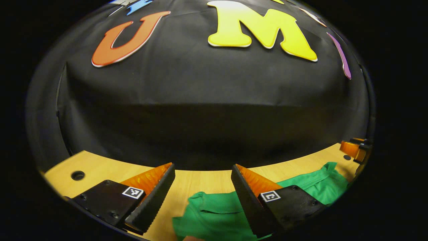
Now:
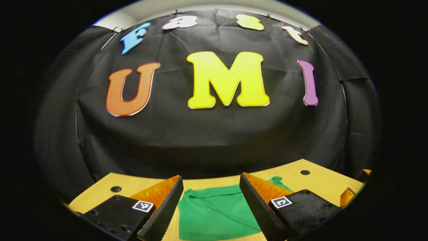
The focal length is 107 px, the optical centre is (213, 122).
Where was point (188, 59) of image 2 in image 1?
[208, 3]
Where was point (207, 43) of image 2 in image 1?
out of view
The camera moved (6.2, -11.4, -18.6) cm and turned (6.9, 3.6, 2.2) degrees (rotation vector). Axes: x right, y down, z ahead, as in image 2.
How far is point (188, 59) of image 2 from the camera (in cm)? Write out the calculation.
Same point in image 1: (208, 3)
Lens distortion: too large to triangulate
Estimated depth ≈ 33.9 cm
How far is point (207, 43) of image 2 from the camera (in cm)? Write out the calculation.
Same point in image 1: out of view, so can't triangulate
Estimated depth ≈ 33.8 cm
